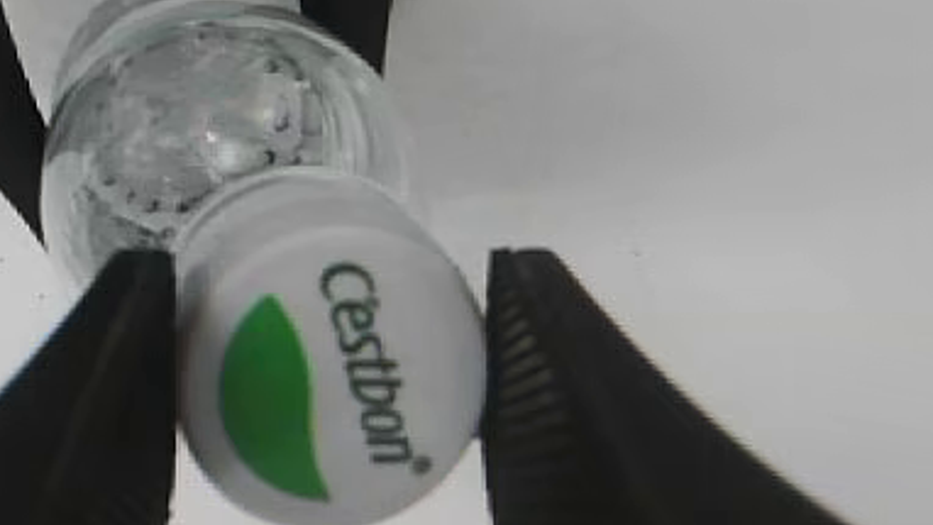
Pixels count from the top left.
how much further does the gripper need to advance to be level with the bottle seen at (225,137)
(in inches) ~2.0in.
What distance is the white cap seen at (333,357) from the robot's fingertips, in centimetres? ~1.1cm.
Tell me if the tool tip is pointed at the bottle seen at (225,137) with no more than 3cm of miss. Yes.
